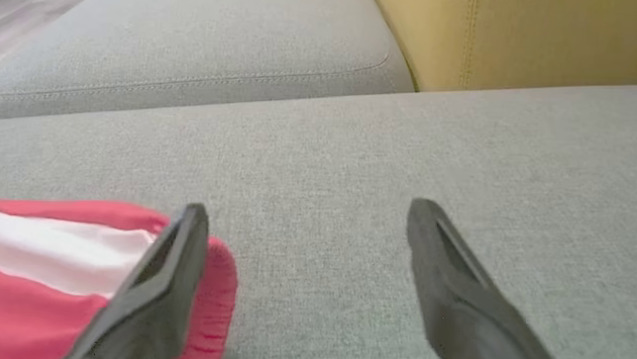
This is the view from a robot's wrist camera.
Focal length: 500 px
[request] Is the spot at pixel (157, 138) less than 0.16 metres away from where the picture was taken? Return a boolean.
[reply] False
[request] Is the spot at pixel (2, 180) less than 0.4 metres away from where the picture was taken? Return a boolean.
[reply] True
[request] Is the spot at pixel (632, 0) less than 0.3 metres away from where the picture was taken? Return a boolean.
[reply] False
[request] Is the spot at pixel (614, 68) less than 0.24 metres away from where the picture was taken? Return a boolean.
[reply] False
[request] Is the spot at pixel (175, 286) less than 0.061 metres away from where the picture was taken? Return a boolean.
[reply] False
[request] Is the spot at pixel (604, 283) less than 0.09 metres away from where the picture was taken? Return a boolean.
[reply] False
